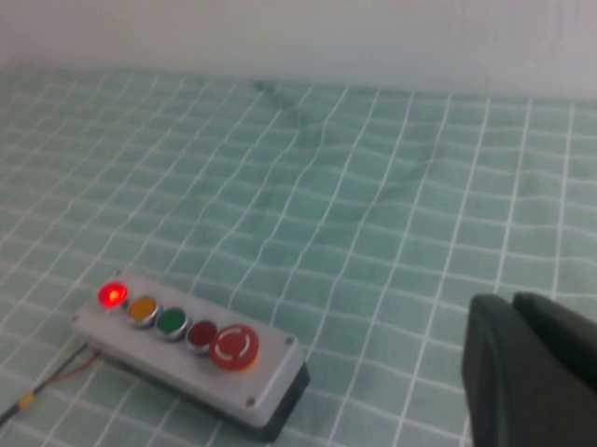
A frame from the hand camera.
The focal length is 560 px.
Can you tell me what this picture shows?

A small grey control box with a row of coloured buttons and a lit red light sits on a green checked surface, with part of a dark gripper at the right edge.

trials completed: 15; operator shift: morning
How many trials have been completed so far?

15 trials

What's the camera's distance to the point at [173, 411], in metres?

About 0.497 m.

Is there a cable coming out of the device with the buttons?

Yes, there is.

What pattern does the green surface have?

A grid of pale, dashed-looking lines

